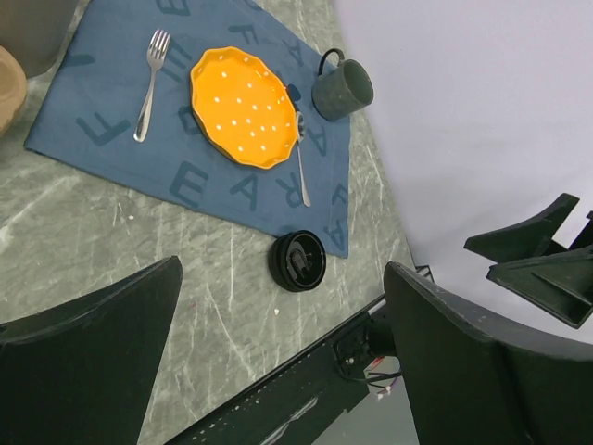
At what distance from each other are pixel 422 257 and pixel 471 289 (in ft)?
0.42

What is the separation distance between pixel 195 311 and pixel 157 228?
4.45 inches

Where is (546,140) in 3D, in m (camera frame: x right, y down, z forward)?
(0.459, -0.154, 0.656)

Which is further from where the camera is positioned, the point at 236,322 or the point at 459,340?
the point at 236,322

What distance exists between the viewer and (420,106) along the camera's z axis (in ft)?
2.62

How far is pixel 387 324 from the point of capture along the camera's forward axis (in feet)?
2.10

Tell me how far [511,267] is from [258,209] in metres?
0.35

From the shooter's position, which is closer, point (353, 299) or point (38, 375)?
point (38, 375)

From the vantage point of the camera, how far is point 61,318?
0.278 ft

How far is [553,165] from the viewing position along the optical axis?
0.66 meters

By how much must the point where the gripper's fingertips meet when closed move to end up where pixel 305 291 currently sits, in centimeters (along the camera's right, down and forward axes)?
(2.2, 9.1, 44.2)

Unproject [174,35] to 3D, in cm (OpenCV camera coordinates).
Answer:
(-17.3, -27.1, 51.5)

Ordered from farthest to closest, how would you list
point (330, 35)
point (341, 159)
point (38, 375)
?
1. point (330, 35)
2. point (341, 159)
3. point (38, 375)

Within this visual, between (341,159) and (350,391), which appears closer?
(350,391)

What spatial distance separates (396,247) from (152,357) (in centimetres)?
73.4

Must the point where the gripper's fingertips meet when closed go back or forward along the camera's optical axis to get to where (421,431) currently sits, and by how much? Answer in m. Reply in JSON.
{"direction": "back", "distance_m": 0.044}

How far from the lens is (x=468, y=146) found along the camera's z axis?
0.75 m

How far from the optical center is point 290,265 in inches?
21.21

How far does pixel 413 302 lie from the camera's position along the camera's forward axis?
11.3 centimetres

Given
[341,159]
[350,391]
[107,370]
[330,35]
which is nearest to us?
[107,370]

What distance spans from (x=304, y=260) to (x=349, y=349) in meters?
0.18

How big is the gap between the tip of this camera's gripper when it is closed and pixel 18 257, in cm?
32.7

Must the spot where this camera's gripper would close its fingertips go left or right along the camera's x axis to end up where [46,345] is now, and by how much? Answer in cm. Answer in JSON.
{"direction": "left", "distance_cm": 4.3}

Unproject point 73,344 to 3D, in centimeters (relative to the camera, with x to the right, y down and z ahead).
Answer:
(-4.9, 2.6, 7.9)

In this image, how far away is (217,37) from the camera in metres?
0.57

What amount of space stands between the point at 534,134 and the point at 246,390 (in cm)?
66.8

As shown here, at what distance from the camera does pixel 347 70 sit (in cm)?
68.1
